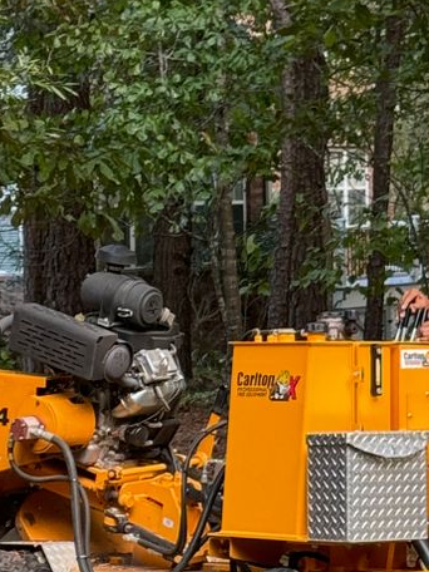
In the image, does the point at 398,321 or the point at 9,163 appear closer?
the point at 398,321

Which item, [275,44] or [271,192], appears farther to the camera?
[271,192]

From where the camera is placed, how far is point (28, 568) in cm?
1471

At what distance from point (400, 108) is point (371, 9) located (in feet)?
33.5

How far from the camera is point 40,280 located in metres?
26.4

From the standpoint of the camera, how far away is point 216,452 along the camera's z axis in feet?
79.4

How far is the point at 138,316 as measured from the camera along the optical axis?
582 inches

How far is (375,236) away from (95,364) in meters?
10.4

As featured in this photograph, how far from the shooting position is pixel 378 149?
1177 inches

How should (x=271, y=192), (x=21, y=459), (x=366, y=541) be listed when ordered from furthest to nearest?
(x=271, y=192) > (x=21, y=459) > (x=366, y=541)

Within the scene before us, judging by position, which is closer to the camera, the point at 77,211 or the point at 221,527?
the point at 221,527

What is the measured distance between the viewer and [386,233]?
24.1m

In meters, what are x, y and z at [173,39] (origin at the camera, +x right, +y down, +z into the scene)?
(-0.32, -1.93, 24.53)

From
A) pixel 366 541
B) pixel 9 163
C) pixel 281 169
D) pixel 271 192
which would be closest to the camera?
pixel 366 541

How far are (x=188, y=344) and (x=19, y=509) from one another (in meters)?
22.6

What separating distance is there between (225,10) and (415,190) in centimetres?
945

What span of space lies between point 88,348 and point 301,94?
13.3 metres

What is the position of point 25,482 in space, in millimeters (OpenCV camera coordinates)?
(-929, 966, 15352)

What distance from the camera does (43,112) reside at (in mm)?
22338

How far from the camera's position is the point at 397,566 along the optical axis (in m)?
13.1

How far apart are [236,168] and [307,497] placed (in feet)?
38.8

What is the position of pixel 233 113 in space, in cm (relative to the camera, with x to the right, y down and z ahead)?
(15, -132, 2400)

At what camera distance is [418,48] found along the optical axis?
2133 centimetres
